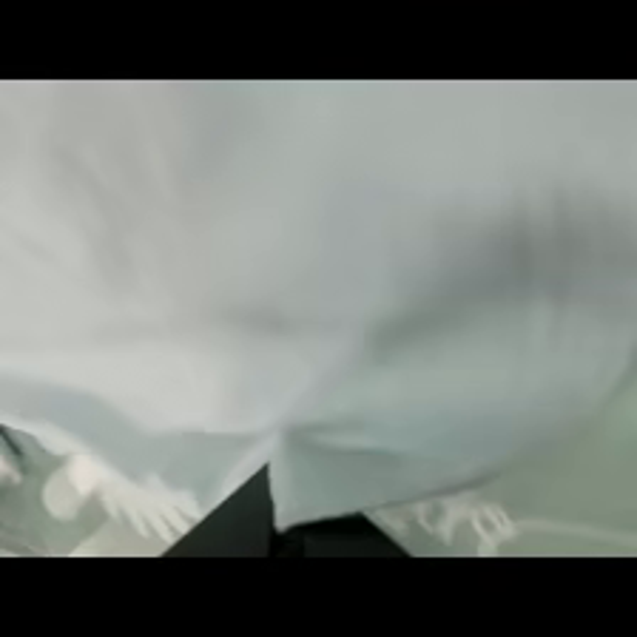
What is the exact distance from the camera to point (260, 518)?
5.92 inches
